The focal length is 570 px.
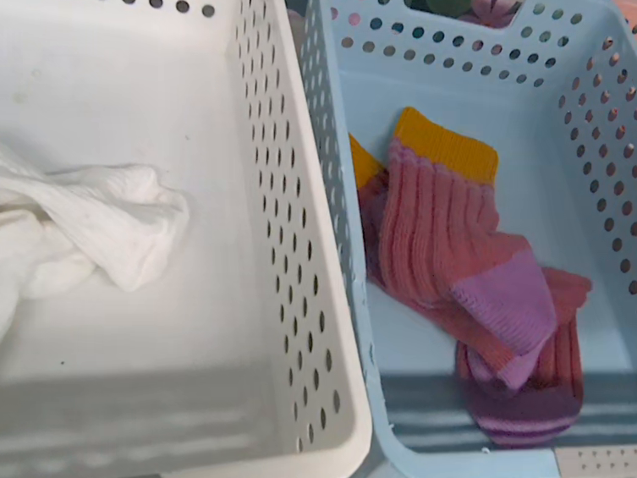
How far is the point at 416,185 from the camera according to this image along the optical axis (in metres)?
0.307

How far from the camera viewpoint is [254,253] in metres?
0.296

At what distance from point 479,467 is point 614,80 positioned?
289 mm

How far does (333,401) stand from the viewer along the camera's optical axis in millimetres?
196

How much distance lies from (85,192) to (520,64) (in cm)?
30.2

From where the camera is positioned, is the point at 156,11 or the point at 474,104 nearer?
the point at 156,11

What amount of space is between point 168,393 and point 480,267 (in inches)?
5.77

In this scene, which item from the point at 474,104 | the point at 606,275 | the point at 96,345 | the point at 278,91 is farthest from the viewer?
the point at 474,104

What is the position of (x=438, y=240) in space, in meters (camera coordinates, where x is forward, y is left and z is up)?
(0.262, -0.056, -0.002)

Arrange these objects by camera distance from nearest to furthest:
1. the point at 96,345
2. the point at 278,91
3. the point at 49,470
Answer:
the point at 49,470 < the point at 96,345 < the point at 278,91

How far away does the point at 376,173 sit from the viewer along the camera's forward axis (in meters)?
0.346

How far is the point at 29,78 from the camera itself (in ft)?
1.068

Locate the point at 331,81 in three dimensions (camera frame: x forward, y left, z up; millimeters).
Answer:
(268, -7, 64)

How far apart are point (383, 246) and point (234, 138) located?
0.381 ft

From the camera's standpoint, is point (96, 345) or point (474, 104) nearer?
point (96, 345)

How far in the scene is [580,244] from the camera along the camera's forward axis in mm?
367

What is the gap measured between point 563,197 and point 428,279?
0.598 feet

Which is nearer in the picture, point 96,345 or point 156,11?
point 96,345

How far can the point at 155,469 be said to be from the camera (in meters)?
0.230

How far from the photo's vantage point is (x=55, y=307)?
259 mm

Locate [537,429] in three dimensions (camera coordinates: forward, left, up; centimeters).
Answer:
(27.1, -11.2, -9.1)

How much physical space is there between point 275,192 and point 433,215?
0.254ft

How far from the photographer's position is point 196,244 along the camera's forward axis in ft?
0.964
